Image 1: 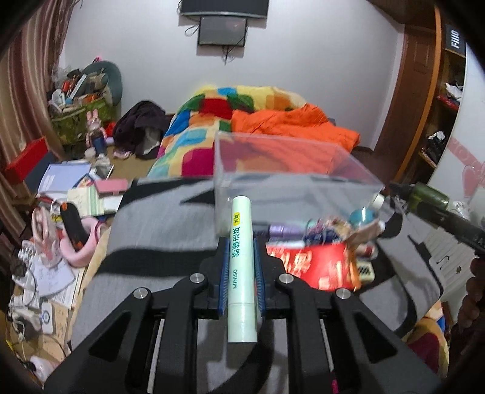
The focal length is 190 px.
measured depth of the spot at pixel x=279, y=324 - 141 mm.
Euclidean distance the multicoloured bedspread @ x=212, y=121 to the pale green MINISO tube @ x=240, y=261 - 738 mm.
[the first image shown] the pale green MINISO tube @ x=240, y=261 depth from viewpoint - 102 mm.
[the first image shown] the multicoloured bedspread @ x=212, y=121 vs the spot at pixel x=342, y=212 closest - The spot at pixel x=342, y=212.
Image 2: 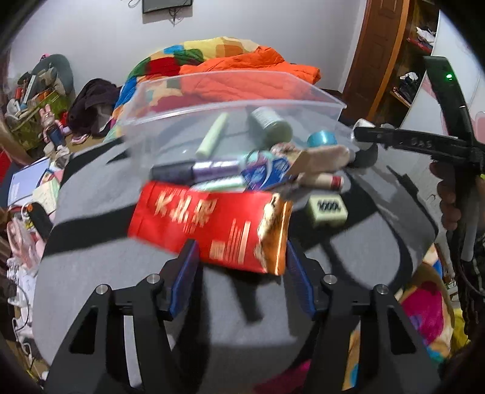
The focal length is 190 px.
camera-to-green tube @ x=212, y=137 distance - 176 mm.
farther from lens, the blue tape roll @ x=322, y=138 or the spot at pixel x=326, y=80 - The spot at pixel x=326, y=80.
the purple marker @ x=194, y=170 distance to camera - 165 mm.
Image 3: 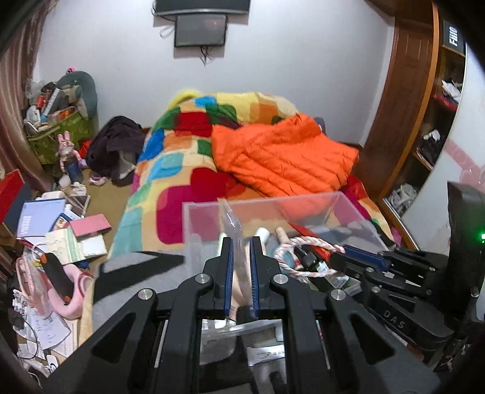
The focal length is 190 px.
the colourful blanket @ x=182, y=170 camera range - 541 mm.
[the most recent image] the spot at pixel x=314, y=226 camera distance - 322 mm.
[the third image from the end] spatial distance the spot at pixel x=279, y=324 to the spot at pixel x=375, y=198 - 245 mm.
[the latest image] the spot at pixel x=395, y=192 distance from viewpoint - 1191 mm.
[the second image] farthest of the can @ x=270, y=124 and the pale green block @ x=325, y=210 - The can.
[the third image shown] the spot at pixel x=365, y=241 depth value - 235 mm.
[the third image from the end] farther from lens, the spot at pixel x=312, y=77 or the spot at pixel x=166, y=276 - The spot at pixel x=312, y=77.
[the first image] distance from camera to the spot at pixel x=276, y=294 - 71 mm.
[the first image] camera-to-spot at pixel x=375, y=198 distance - 253 mm.
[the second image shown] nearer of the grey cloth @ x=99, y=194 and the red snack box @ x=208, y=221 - The red snack box.
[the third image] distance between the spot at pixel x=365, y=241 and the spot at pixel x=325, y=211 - 91 mm.
